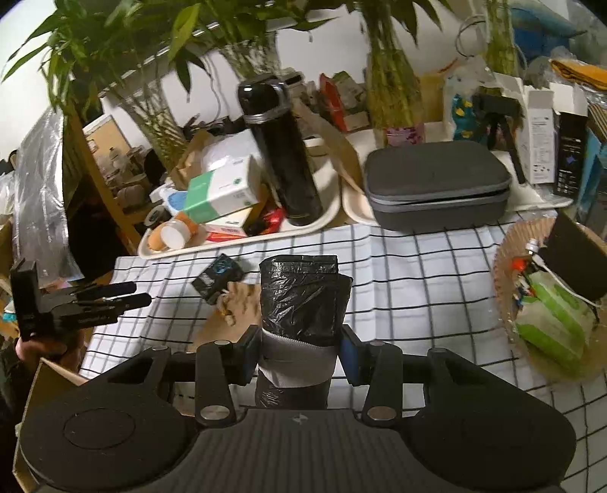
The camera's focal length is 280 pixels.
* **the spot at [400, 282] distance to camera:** 339 mm
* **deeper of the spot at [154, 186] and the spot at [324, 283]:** the spot at [154, 186]
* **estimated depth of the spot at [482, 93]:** 334 mm
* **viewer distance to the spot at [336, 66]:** 780 mm
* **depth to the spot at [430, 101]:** 539 mm
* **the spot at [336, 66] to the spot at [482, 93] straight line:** 612 mm
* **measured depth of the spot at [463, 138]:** 424 mm
